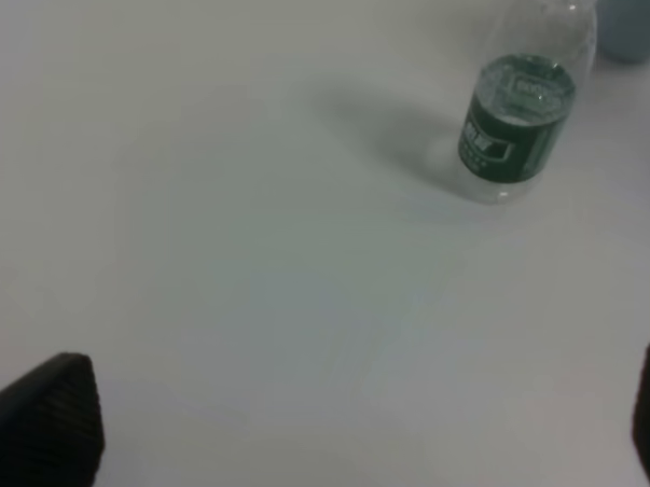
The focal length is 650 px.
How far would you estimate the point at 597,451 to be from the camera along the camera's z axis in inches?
12.90

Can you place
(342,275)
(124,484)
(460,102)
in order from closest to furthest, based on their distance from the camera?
(124,484)
(342,275)
(460,102)

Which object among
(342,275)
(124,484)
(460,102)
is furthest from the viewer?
(460,102)

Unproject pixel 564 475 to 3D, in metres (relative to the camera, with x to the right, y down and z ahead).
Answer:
(0.116, 0.113, 0.319)

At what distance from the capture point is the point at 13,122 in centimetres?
45.2

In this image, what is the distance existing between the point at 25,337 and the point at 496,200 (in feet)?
0.940

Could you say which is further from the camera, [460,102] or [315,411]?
[460,102]

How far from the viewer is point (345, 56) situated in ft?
1.670

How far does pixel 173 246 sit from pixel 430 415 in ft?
0.587

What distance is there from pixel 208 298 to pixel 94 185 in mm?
116

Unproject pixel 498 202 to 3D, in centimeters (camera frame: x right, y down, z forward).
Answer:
(11.0, -2.6, 41.6)

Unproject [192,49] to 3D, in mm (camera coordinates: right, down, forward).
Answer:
(-102, -150, 507)

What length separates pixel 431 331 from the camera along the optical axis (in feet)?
1.199

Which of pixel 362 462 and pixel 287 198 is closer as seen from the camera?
pixel 362 462

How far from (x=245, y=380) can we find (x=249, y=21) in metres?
0.317

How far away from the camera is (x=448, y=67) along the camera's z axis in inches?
19.92

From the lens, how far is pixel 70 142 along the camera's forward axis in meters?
0.442

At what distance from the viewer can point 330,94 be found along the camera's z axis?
482 mm

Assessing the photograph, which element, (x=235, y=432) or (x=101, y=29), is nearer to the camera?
(x=235, y=432)

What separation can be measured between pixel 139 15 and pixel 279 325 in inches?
12.24

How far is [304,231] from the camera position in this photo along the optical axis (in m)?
0.405

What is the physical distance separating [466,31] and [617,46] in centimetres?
11.5

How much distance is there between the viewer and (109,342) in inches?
13.83
